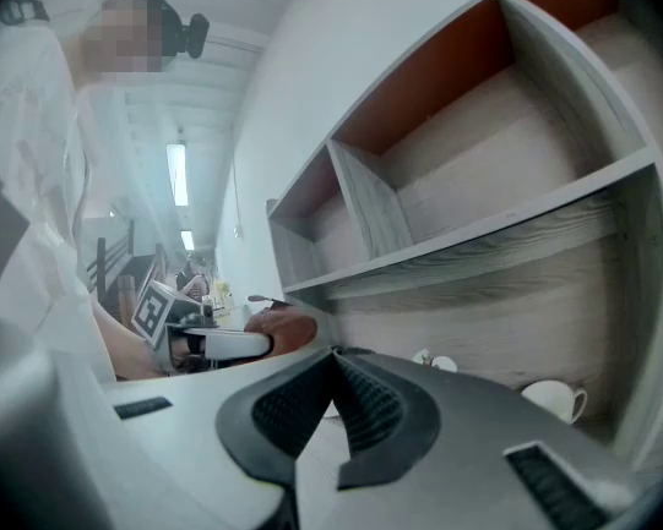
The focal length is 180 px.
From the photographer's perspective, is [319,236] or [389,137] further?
[319,236]

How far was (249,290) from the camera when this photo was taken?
146.8cm

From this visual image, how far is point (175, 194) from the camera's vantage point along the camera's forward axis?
185.1cm

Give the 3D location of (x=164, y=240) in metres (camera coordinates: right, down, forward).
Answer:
(-3.574, -0.473, 3.143)

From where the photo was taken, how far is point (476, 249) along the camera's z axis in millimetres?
225

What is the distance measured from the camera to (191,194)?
7.729 ft

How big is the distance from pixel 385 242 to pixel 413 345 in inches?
9.07

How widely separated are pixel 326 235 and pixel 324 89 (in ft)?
1.551

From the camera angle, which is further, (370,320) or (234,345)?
(370,320)

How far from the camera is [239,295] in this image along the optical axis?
6.126ft

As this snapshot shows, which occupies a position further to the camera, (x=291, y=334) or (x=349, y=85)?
(x=349, y=85)

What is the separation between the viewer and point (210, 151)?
1.784 metres

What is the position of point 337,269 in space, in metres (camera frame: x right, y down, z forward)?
(0.016, 0.013, 0.491)

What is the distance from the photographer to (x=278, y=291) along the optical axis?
3.068ft

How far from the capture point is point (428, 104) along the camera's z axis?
20.8cm

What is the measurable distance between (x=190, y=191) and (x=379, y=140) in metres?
3.149

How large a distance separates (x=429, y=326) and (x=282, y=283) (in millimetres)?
361
